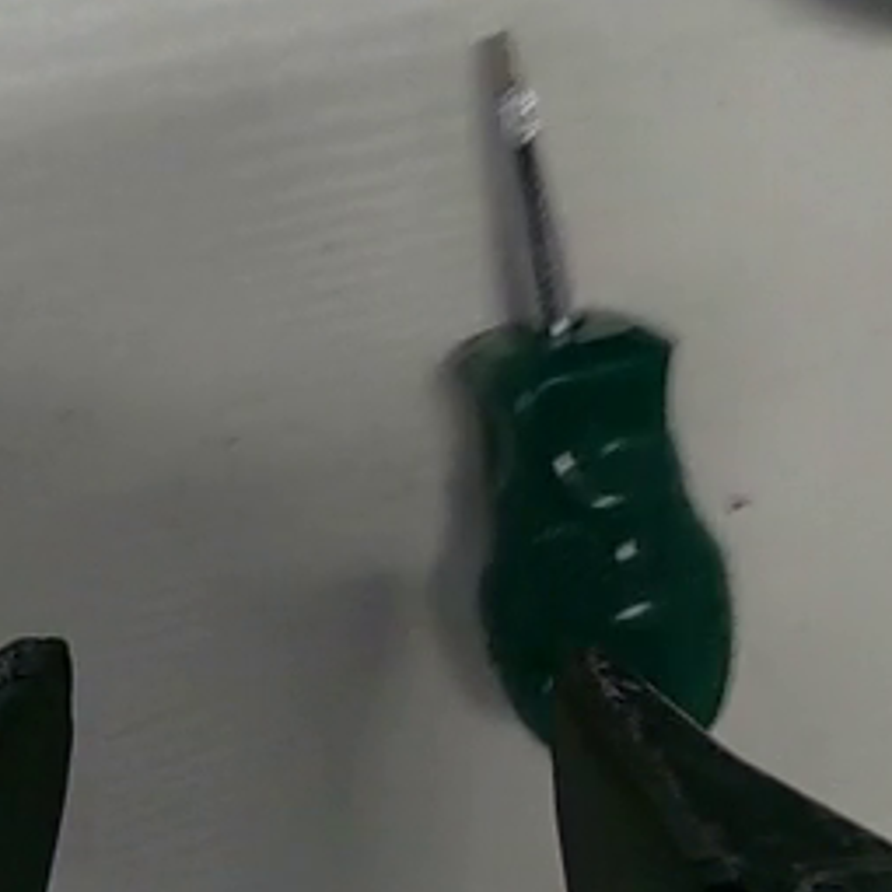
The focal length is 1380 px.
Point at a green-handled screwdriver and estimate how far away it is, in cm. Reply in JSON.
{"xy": [603, 568], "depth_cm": 17.4}
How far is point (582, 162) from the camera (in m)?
0.179
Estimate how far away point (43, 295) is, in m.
0.171
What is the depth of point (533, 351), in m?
0.172
